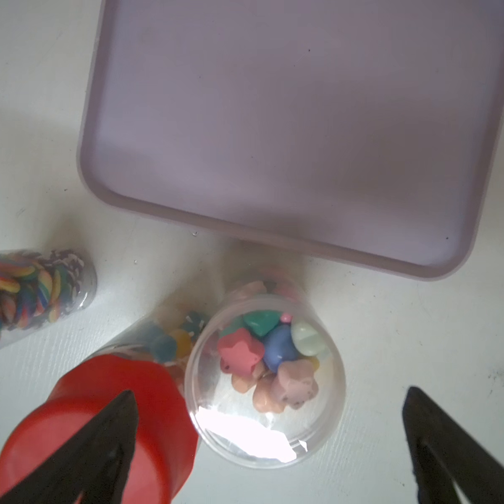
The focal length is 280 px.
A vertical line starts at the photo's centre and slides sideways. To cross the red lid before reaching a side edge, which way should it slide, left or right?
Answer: Left.
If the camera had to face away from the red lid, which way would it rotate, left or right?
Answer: Right.
